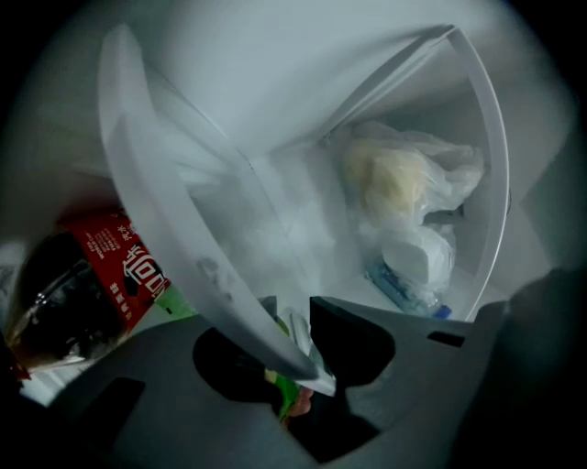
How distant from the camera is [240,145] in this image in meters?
0.164

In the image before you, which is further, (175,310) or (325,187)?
(325,187)

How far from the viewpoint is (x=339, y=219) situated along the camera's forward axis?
1.076 ft

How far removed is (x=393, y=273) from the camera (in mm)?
258

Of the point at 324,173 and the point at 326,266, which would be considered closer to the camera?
the point at 324,173

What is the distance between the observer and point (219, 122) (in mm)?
94

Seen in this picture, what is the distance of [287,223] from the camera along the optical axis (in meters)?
0.307

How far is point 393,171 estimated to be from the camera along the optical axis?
0.498 ft

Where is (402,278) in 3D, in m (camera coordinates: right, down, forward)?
(0.215, 0.088, 0.226)

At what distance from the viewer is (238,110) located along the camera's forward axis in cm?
9.0

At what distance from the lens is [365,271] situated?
37.7 cm

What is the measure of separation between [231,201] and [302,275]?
0.806 feet

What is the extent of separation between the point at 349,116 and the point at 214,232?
337mm

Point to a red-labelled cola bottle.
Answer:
(83, 284)

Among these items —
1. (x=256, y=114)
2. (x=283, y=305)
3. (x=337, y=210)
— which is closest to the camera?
(x=256, y=114)

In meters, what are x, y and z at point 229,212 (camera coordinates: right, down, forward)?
(-0.134, -0.043, 0.275)

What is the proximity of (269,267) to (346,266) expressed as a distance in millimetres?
213

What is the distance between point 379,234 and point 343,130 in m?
0.216
